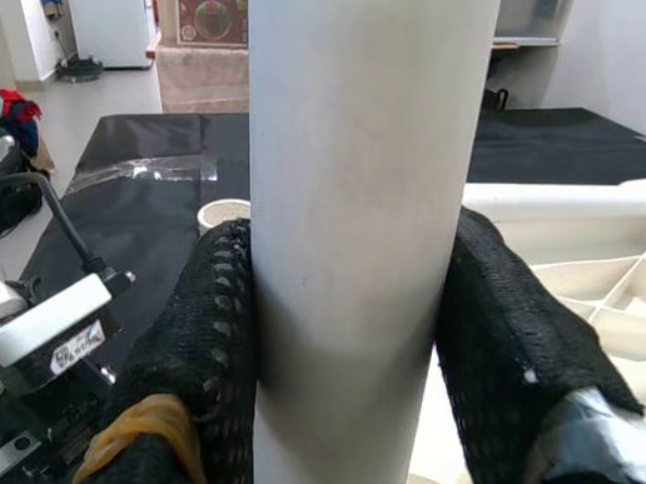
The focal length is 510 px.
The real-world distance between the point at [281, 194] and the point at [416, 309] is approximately twenty-six millimetres.
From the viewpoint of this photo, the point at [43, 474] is two hundred thirty-three millimetres away.
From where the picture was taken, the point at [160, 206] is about five hundred one millimetres away.
